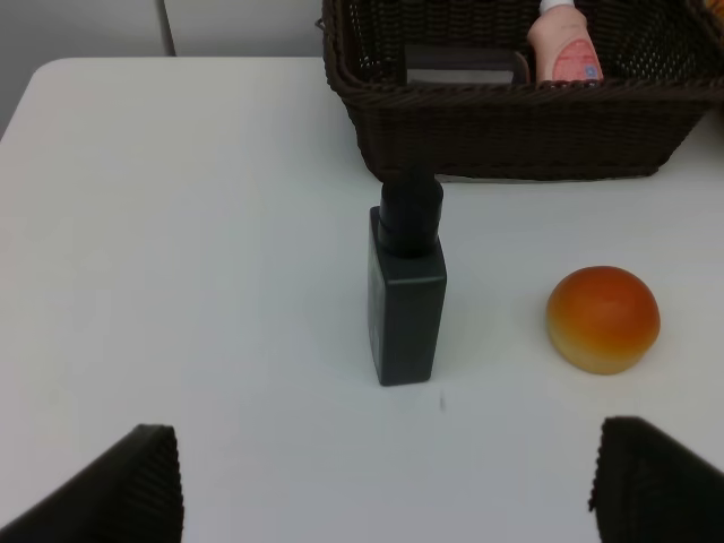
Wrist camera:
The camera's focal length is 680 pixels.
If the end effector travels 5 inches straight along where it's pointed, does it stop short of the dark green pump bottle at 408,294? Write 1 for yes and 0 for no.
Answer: 1
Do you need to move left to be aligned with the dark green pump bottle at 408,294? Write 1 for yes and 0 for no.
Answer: 0
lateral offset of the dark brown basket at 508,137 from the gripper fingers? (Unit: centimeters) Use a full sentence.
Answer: Measured sideways from the fingers, the position of the dark brown basket at 508,137 is 10.0 centimeters right.
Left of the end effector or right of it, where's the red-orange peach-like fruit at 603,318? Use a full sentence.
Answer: Compared with the jaws, the red-orange peach-like fruit at 603,318 is off to the right.
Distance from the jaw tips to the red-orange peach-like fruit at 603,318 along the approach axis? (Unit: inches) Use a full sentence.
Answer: Along where the gripper points, the separation between its tips and the red-orange peach-like fruit at 603,318 is 10.6 inches.
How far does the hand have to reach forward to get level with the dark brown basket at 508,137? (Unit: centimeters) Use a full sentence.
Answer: Only counting the approach direction, the dark brown basket at 508,137 is forward of the fingertip plane by 39.2 centimeters.
